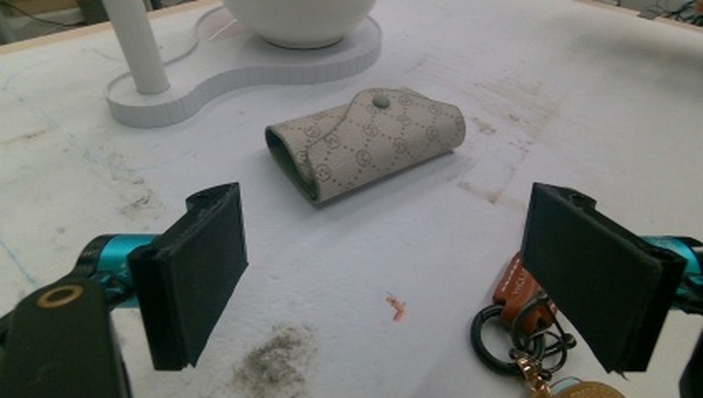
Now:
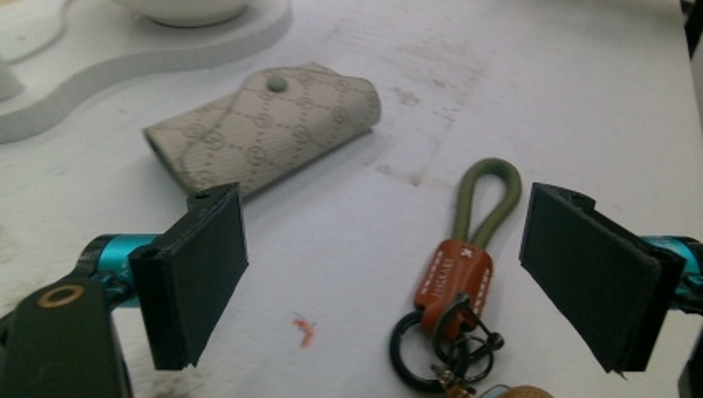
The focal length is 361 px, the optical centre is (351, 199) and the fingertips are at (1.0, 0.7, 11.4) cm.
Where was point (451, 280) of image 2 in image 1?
[528, 282]
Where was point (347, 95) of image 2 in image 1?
[439, 117]
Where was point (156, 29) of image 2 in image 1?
[270, 48]
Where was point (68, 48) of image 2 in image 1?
[201, 58]
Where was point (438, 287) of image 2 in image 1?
[517, 287]
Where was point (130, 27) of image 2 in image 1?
[249, 45]
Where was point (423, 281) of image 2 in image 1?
[502, 281]
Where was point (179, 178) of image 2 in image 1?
[298, 169]
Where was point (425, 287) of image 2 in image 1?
[504, 286]
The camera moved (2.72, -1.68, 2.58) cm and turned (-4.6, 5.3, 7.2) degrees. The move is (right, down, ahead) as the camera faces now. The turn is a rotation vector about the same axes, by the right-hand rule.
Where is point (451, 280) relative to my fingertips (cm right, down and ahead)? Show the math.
Same point in image 1: (528, 282)
Lens distortion: small
With the camera's turn undone = (528, 282) rotated by (4.6, -5.3, -7.2) degrees = (493, 230)
Disparity in y = 230 - 280 = -50 px
Pixels from centre = 230 - 199 = 31 px
Depth = (focal length × move down - pixels from centre × move ahead) / disparity = (361 × (-1.68) - 31 × 2.58) / (-50) = (-606.48 - 79.98) / (-50) = -686.46 / (-50) = 13.7 cm
Right of the camera = (x - centre x) × depth / focal length = (451 - 351) × 13.7 / 361 = 3.8 cm
Down from the camera = (y - centre y) × depth / focal length = (280 - 199) × 13.7 / 361 = 3.1 cm
From the fingertips = (right, down, depth) - fingertips = (3.8, 3.1, 13.7) - (1.0, 0.7, 11.4) = (2.8, 2.4, 2.3) cm
If I closed now, would that point be between the fingertips? no
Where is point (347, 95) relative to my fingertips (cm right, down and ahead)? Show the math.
Same point in image 1: (439, 117)
Lens distortion: small
With the camera's turn undone = (439, 117) rotated by (4.6, -5.3, -7.2) degrees = (393, 79)
Disparity in x = 393 - 347 = 46 px
Pixels from centre = 393 - 351 = 42 px
Depth = (focal length × move right - pixels from centre × move ahead) / disparity = (361 × 2.72 - 42 × 2.58) / 46 = (981.92 - 108.36) / 46 = 873.56 / 46 = 19.0 cm
Right of the camera = (x - centre x) × depth / focal length = (347 - 351) × 19.0 / 361 = -0.2 cm
Down from the camera = (y - centre y) × depth / focal length = (95 - 199) × 19.0 / 361 = -5.5 cm
From the fingertips = (right, down, depth) - fingertips = (-0.2, -5.5, 19.0) - (1.0, 0.7, 11.4) = (-1.2, -6.2, 7.6) cm
If I closed now, would that point be between the fingertips? no
